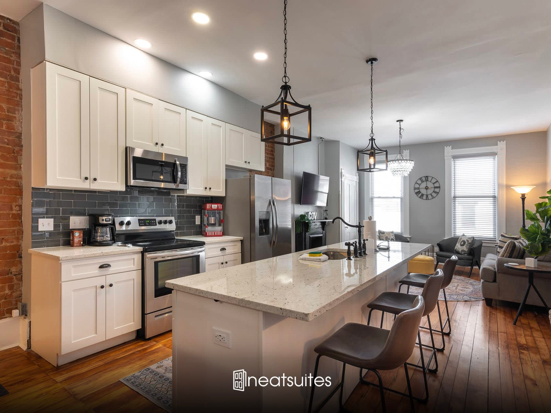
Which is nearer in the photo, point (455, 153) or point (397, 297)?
point (397, 297)

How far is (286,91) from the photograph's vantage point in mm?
2097

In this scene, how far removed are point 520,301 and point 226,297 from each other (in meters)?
4.15

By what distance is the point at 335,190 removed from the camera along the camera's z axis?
7243 mm

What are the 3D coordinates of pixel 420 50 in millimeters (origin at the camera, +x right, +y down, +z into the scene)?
(1476, -1579, 3266)

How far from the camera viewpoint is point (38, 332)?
8.96 feet

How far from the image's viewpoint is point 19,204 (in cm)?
288

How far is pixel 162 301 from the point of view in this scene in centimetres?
318

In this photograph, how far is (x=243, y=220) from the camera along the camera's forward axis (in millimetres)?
4267

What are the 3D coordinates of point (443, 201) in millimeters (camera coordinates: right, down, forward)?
(3829, -126, 7335)

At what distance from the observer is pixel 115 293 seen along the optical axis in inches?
111

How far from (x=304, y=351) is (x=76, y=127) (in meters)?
2.62

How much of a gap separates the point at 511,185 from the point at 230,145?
5.93 meters

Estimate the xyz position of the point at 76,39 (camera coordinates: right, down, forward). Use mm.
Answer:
(-1721, -1446, 2846)

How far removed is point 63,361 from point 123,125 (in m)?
2.09

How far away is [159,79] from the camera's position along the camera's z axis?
3539mm

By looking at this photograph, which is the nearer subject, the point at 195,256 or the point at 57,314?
the point at 57,314

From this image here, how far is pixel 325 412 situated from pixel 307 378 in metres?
0.32

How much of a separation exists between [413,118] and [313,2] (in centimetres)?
370

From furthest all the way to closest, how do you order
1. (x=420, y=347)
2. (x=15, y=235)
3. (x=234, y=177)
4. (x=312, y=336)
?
(x=234, y=177), (x=15, y=235), (x=420, y=347), (x=312, y=336)

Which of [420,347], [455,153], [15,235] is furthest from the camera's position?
[455,153]

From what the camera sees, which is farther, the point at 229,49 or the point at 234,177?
the point at 234,177

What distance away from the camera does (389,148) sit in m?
8.08
